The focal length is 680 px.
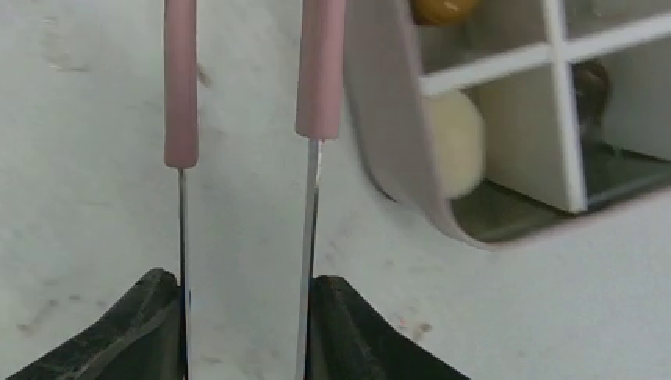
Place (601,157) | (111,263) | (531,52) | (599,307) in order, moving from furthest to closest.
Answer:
1. (599,307)
2. (601,157)
3. (111,263)
4. (531,52)

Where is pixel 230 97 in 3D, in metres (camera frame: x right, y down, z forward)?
(-0.034, -0.030, 0.216)

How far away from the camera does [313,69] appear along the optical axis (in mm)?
124

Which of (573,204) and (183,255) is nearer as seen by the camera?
(573,204)

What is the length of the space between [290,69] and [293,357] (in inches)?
4.00

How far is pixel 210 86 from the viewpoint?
0.700 ft

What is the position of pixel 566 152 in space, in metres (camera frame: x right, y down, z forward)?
(0.063, -0.010, 0.196)

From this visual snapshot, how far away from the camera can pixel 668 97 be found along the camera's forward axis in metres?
0.220

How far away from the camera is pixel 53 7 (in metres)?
0.194

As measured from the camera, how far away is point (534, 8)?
186 millimetres

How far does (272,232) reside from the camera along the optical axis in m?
0.231

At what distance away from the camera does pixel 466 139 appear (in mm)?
214

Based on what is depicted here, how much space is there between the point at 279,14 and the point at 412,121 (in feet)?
0.198

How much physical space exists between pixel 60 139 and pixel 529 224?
0.143m

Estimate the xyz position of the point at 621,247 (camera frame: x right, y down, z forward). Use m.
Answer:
(0.109, 0.022, 0.275)

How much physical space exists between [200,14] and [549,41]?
101 millimetres

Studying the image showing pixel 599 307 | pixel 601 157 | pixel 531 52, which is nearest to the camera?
pixel 531 52

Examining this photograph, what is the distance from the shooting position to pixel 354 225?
23.9 cm

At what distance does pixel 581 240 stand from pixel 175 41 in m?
0.193

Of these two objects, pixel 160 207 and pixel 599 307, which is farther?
pixel 599 307

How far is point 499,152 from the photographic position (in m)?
0.220

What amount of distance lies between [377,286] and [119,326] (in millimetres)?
154

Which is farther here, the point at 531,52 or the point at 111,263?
the point at 111,263
